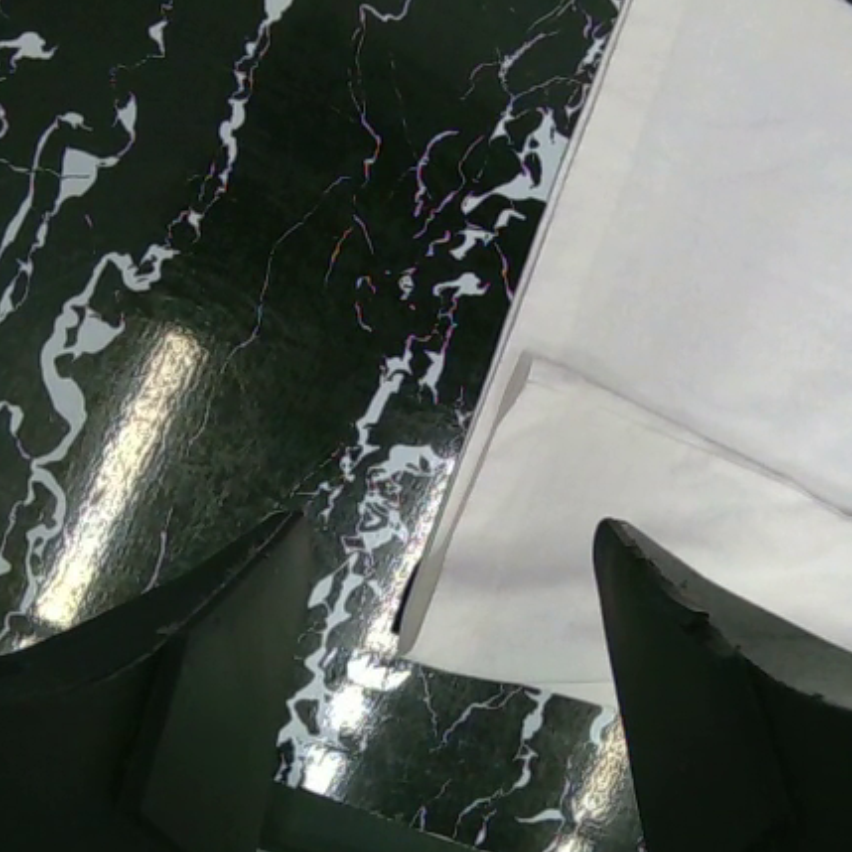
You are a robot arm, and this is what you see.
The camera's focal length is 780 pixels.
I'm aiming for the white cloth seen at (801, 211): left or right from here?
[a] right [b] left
a
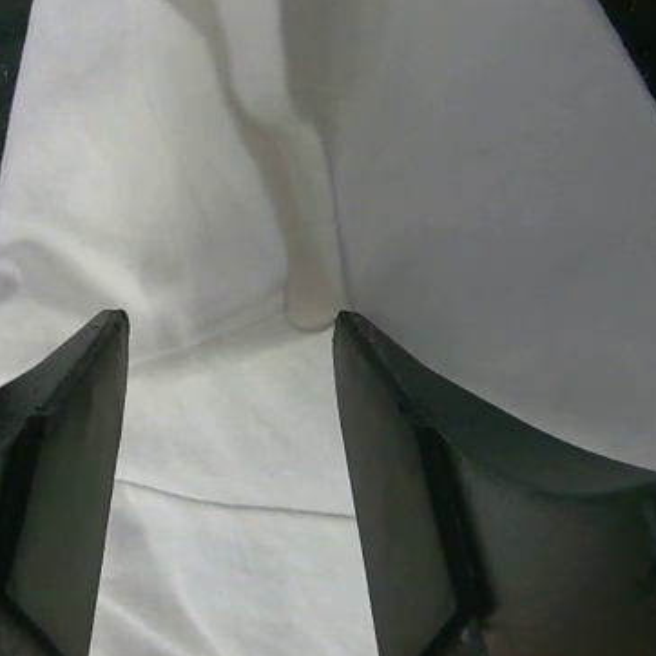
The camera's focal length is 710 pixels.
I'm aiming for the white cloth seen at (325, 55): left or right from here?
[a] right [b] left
a
